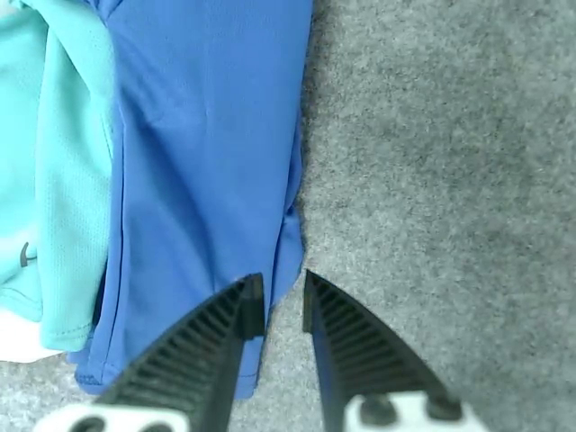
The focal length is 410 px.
distance camera to the turquoise shirt @ (x=53, y=180) (inches):
6.5
the blue shirt @ (x=199, y=163) camera distance (inches):
7.2
the spot at pixel (x=101, y=230) range from camera (inches):
7.1
the spot at pixel (x=275, y=36) depth value (inches):
6.9
the spot at pixel (x=95, y=160) distance from lens (inches):
6.7
3D distance between the blue shirt @ (x=199, y=163) and the turquoise shirt @ (x=53, y=180) (inches):
2.3
